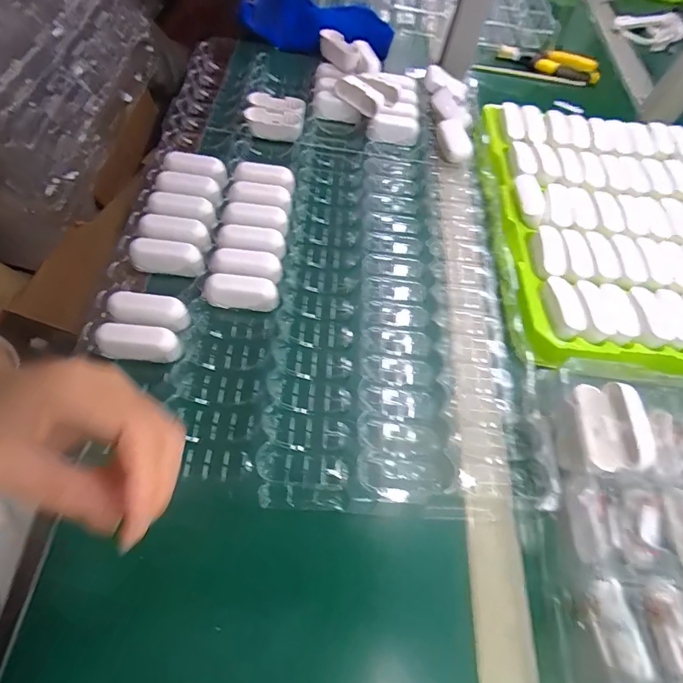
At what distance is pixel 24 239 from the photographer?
0.831 m

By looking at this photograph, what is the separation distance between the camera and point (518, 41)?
2.236 feet

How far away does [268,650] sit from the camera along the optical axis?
0.273 meters

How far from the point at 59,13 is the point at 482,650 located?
106.2 centimetres

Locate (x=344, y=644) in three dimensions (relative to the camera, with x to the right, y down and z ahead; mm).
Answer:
(2, 206, 278)

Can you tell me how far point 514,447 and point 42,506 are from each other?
327 millimetres

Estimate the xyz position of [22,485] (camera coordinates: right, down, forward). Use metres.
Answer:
(-0.139, 0.063, 0.179)

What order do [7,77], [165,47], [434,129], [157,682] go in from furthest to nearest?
[165,47], [7,77], [434,129], [157,682]

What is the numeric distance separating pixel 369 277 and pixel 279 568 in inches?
10.73

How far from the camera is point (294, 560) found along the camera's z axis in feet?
0.990

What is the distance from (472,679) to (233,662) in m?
0.165

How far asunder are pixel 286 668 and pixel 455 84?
663 mm

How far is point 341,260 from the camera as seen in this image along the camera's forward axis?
1.415 feet

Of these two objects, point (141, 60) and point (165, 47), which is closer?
point (141, 60)

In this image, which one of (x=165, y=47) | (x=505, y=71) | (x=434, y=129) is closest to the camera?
(x=434, y=129)

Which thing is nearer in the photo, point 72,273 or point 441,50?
point 441,50

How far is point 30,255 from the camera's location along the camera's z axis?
2.873ft

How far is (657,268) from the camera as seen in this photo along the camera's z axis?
0.462 metres

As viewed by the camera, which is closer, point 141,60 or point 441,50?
point 441,50

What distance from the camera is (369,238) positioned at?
0.445 m

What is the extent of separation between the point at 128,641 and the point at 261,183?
0.402 m

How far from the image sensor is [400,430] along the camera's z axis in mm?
349

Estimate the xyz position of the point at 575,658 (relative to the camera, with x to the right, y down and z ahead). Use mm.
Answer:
(165, 223, 288)
